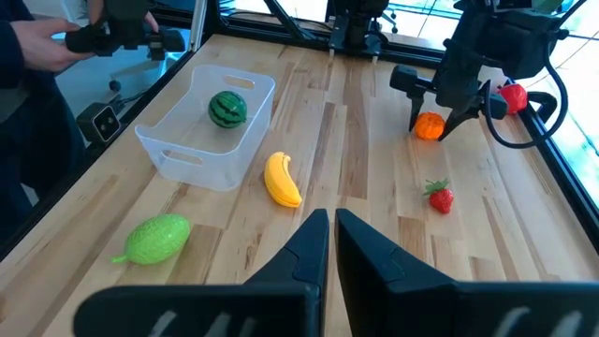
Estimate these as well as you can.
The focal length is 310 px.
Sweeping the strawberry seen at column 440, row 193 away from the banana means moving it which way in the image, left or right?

Right

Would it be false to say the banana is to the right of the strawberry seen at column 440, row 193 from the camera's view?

Yes

